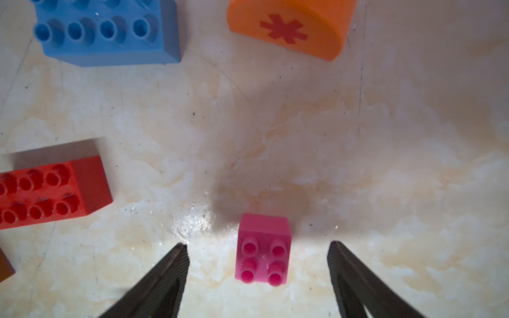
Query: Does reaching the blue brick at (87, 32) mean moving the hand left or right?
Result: left
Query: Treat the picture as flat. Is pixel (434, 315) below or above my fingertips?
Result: below
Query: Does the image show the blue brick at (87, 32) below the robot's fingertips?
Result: no
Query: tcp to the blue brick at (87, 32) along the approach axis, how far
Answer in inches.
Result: roughly 1.8 in
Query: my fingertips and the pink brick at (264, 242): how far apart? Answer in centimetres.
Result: roughly 1.4 cm
